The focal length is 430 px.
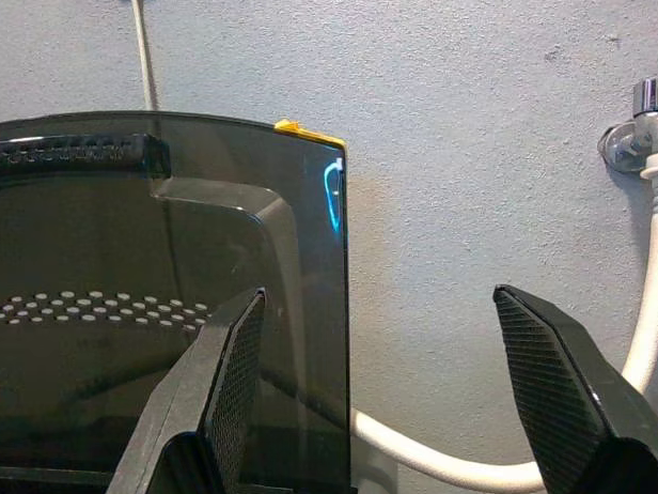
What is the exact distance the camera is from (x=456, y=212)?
1.422 ft

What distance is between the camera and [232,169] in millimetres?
297

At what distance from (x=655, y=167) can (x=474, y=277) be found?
0.581ft

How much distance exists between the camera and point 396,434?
30.9 cm

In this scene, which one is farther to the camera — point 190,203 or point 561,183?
point 561,183

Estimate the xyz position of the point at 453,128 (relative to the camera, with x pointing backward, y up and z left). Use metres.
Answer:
(-0.429, 0.119, -0.125)

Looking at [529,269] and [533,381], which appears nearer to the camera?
[533,381]

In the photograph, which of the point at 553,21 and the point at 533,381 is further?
the point at 553,21

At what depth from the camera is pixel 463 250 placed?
0.434 meters

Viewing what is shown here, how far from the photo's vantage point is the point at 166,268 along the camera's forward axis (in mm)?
312

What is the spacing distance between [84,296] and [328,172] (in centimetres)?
21.0

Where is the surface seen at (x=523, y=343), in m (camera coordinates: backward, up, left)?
(-0.097, -0.022, -0.044)

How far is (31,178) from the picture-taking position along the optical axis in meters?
0.317

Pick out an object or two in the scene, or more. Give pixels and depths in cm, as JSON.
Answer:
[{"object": "wall tap", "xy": [647, 104], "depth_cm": 37.3}]

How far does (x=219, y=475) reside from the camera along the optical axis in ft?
0.243

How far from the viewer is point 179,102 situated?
46.5 cm

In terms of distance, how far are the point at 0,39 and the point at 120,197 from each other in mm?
355

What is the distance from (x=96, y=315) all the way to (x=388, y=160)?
11.75 inches
